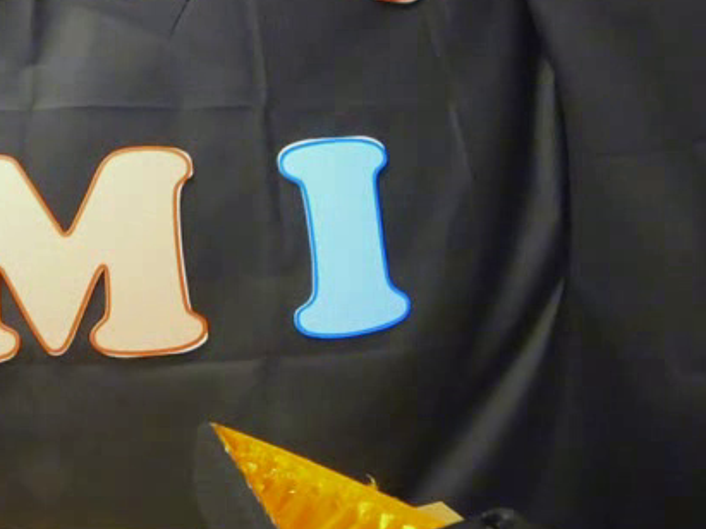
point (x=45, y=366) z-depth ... 65.5 cm
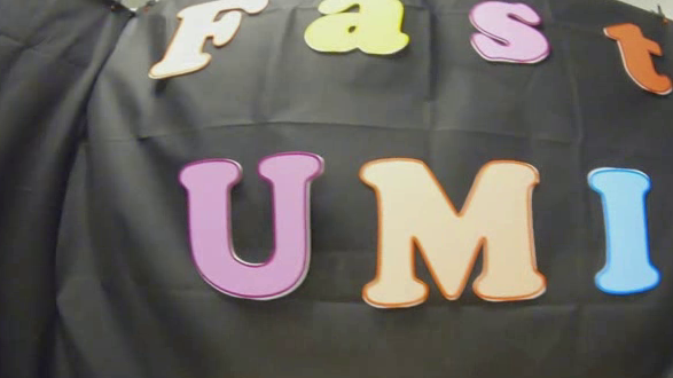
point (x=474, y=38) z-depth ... 75.0 cm
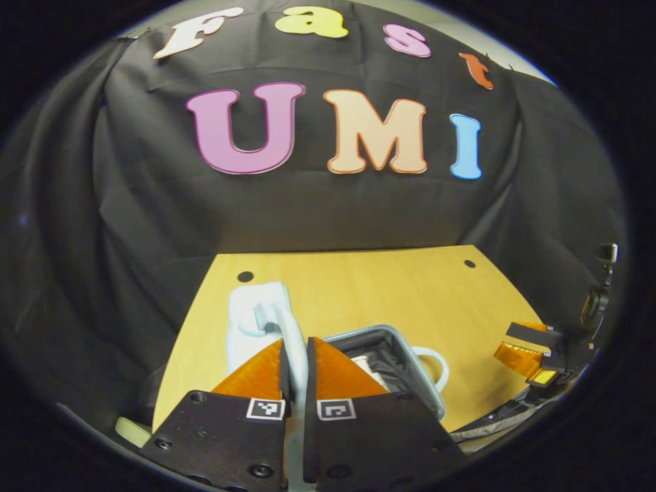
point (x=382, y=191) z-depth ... 67.6 cm
